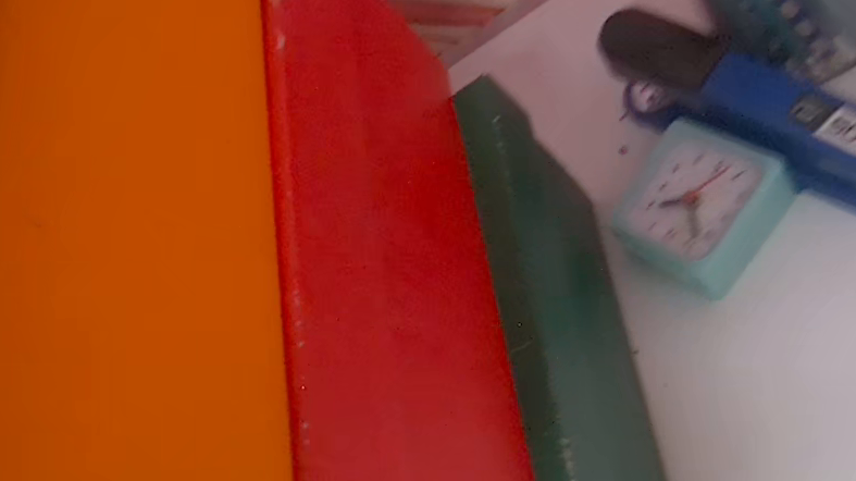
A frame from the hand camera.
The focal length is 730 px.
the small clock at (712, 193) aperture needed = 6.4 centimeters
depth to the small clock at (712, 193) = 34.7 centimeters
